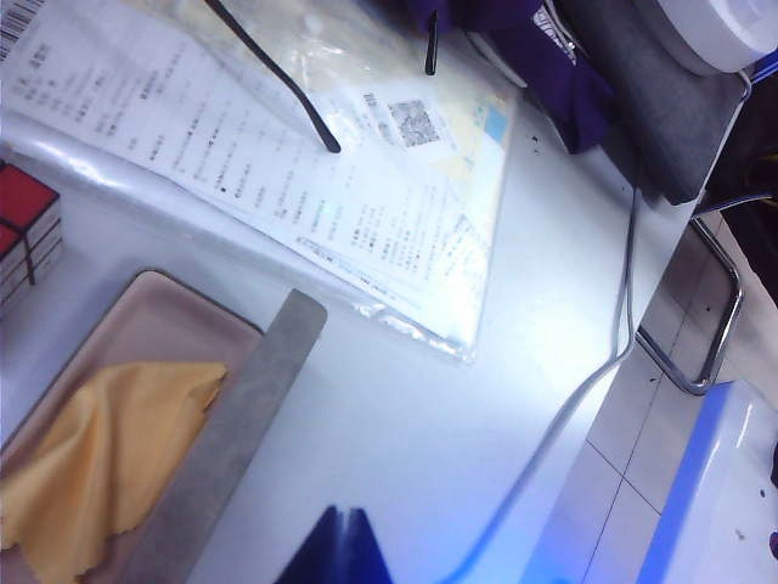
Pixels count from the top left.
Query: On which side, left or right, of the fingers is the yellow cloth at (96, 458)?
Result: left
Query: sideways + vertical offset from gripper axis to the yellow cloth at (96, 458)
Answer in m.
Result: left: 0.110, down: 0.083
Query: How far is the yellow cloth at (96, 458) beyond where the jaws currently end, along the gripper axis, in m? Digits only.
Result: 0.093
